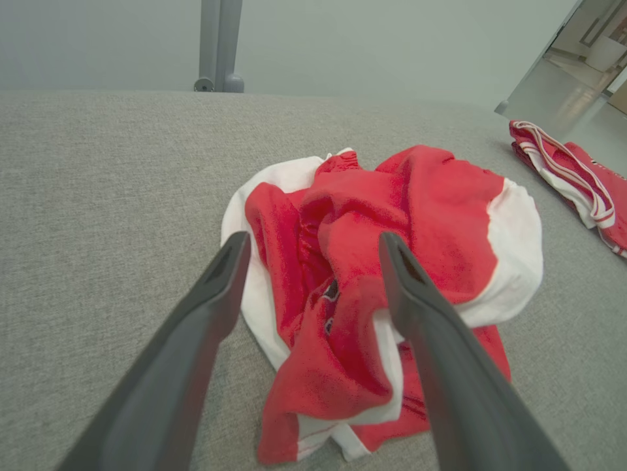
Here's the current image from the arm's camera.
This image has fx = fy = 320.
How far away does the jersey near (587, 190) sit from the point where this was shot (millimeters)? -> 343 mm
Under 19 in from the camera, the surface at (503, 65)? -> no
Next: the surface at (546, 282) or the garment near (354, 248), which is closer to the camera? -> the garment near (354, 248)
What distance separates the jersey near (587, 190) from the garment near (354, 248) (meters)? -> 0.360 m
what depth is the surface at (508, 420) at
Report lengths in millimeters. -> 56 mm
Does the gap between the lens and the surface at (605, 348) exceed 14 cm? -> yes
